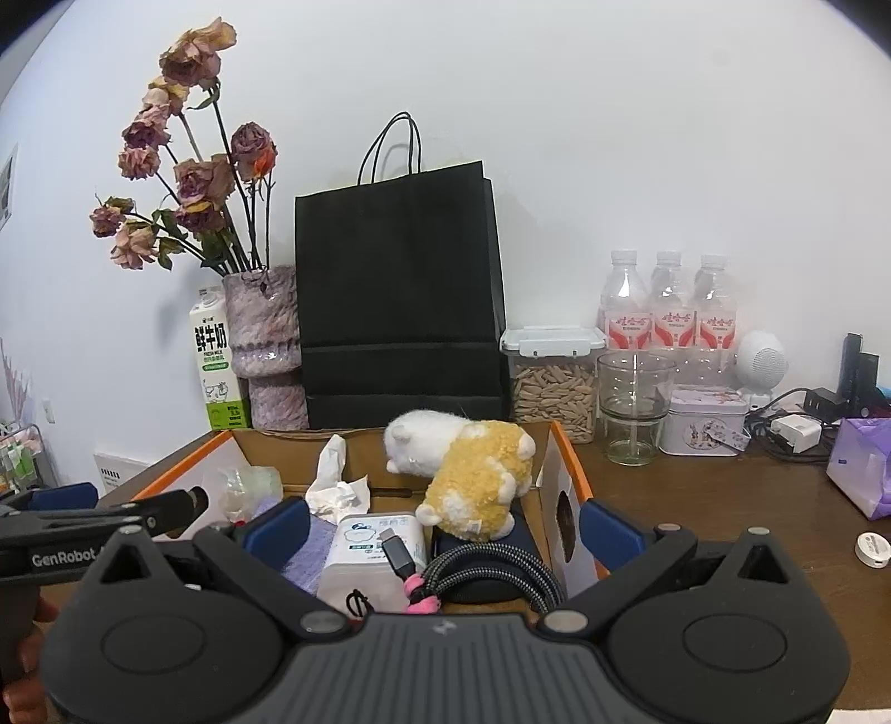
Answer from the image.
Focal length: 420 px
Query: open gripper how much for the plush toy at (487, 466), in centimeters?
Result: 5.6 centimeters, roughly.
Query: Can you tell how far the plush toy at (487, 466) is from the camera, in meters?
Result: Depth: 0.261 meters.
